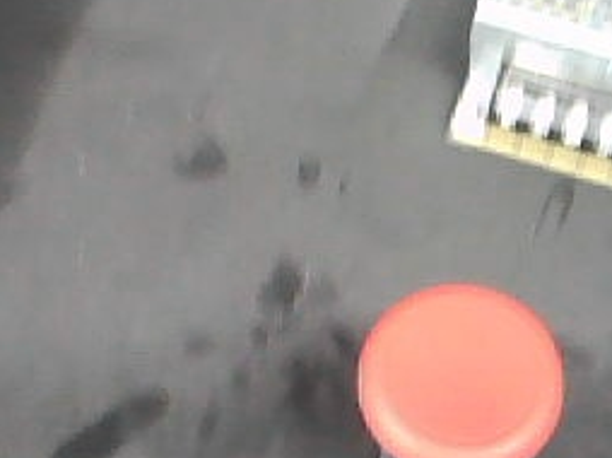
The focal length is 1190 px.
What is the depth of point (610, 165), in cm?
34.0
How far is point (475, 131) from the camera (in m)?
0.347
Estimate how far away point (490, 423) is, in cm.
22.0
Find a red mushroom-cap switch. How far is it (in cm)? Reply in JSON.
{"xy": [461, 379], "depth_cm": 22.5}
